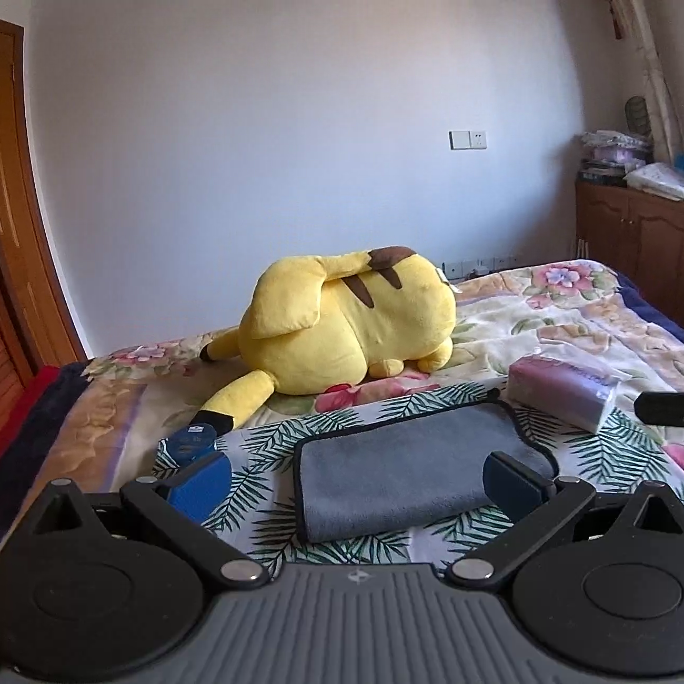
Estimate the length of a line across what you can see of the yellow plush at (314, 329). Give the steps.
Actual size: about 22.5 cm
Edges: (293, 257), (331, 386)
Apparent size = sqrt((331 - 293)^2 + (386 - 257)^2) = 134 px
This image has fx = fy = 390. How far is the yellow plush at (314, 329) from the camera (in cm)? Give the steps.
Distance from the camera = focal length * actual size / apparent size = 390 * 22.5 / 134 = 65.5 cm
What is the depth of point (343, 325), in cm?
64.6
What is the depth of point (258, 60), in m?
1.170
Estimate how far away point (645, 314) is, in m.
0.778
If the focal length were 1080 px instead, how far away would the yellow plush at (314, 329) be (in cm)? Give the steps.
Distance from the camera = focal length * actual size / apparent size = 1080 * 22.5 / 134 = 181.3 cm
